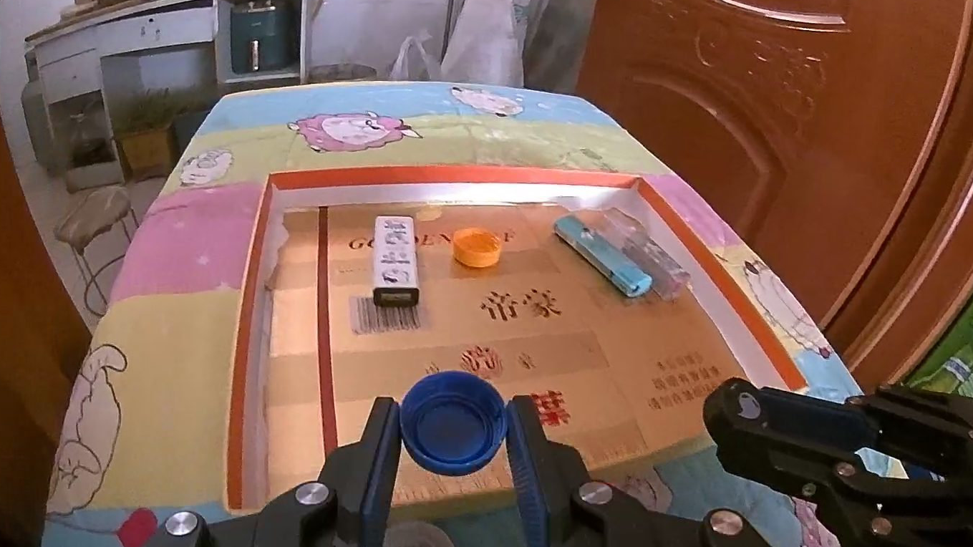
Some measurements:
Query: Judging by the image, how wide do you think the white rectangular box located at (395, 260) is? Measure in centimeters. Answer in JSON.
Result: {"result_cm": 2.5}
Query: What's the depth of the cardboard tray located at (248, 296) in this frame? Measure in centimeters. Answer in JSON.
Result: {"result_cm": 20.0}
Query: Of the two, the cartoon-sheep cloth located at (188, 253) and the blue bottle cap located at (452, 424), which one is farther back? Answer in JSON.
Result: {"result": "cartoon-sheep cloth"}
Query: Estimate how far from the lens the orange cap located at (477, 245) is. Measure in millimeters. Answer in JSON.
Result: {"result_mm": 276}
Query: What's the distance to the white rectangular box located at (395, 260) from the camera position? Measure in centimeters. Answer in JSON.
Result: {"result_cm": 25.0}
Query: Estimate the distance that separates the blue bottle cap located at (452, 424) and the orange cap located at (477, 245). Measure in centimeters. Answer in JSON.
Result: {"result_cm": 16.8}
